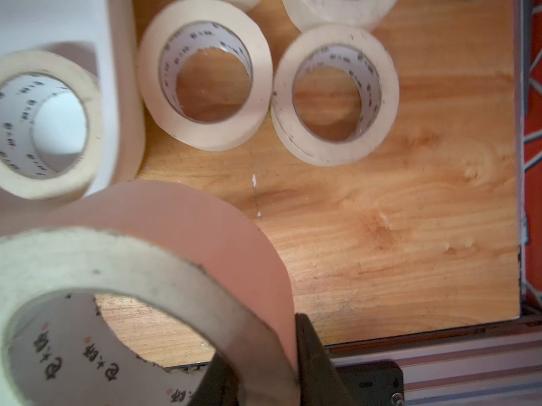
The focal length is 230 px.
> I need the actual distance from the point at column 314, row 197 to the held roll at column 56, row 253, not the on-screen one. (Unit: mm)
216 mm
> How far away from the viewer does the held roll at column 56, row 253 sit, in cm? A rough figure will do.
5 cm
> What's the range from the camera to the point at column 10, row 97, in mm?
193 mm
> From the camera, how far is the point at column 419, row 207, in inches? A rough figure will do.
10 in
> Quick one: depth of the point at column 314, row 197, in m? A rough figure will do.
0.25 m
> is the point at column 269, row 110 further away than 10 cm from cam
yes
